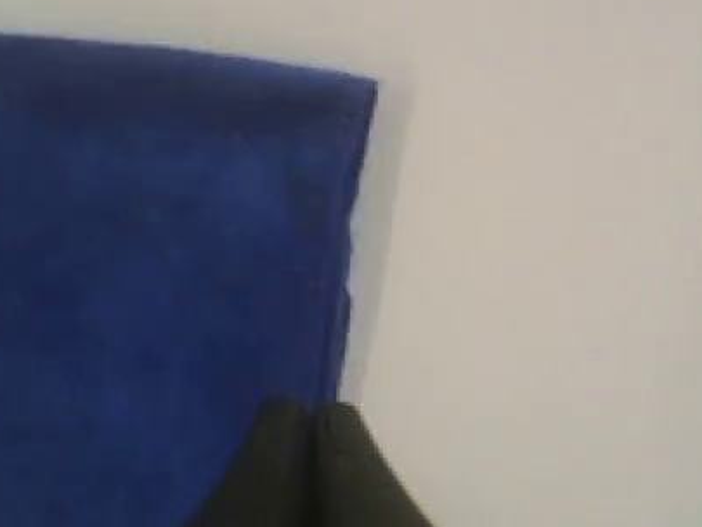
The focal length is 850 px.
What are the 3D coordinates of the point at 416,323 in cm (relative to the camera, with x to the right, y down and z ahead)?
(1.9, 1.7, 24.5)

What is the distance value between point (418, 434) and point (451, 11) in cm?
12.4

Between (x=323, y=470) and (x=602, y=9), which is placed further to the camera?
(x=602, y=9)

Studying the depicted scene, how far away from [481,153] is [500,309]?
0.04m

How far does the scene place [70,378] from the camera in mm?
245

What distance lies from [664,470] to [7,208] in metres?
0.20

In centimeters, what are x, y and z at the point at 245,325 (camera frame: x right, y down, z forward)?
(-3.0, 1.7, 23.9)

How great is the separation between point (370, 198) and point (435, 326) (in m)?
0.04

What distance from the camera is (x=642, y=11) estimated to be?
0.25 metres

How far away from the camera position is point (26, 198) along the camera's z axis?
0.25 meters

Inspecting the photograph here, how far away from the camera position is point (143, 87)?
252 mm

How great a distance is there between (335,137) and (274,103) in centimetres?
2.0

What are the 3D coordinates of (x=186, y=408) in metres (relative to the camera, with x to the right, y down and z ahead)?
(-0.046, 0.041, 0.239)

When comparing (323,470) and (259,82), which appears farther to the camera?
(259,82)

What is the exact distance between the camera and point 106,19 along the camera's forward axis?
270 millimetres

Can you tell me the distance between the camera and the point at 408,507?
0.294ft

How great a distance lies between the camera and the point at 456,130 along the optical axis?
25.1 centimetres

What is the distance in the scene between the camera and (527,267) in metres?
0.24

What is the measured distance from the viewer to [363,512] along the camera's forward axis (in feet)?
0.29

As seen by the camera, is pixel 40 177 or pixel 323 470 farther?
pixel 40 177

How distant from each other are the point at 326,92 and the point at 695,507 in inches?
5.83
